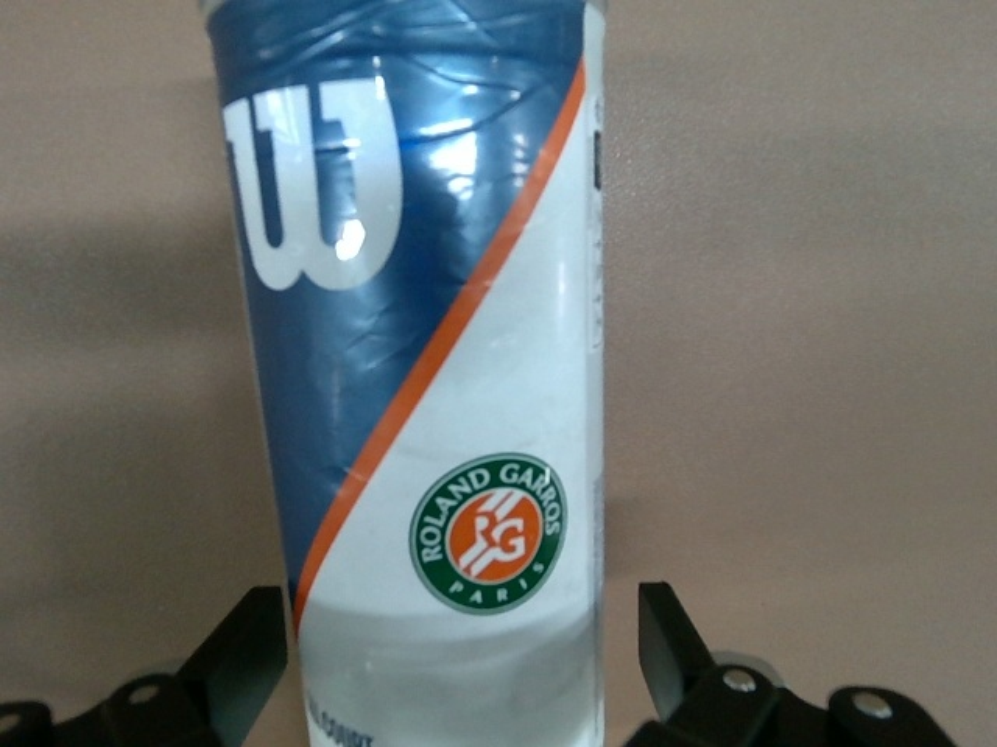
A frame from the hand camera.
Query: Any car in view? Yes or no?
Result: No
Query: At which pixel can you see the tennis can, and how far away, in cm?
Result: 435,389, 9.7 centimeters
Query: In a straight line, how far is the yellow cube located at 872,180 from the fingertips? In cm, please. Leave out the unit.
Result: Not in the image
